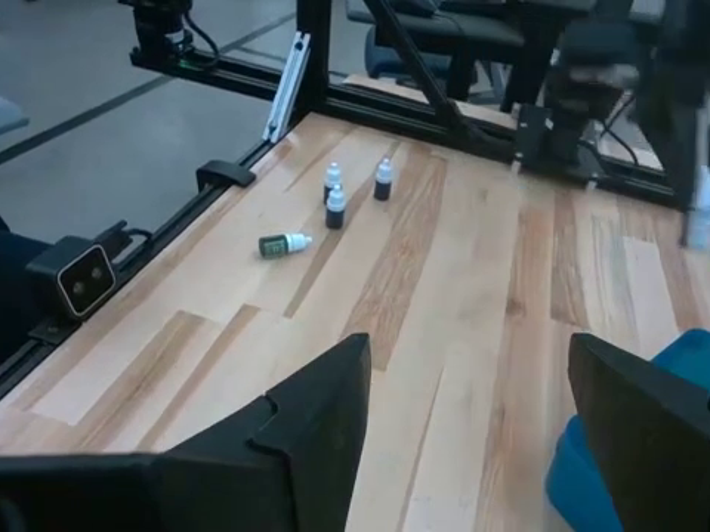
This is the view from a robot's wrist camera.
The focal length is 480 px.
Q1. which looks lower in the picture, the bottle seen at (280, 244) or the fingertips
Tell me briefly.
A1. In the picture, the fingertips appear lower than the bottle seen at (280, 244).

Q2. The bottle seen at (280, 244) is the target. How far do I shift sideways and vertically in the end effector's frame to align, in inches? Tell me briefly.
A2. Go 5.7 in left and 3.2 in down.

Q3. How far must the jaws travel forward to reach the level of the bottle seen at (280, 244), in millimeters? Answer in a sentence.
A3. In the gripper's forward direction, the gap from the tips to the bottle seen at (280, 244) measures 333 mm.

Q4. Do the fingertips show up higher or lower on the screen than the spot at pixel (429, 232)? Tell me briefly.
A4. The fingertips are lower in the image.

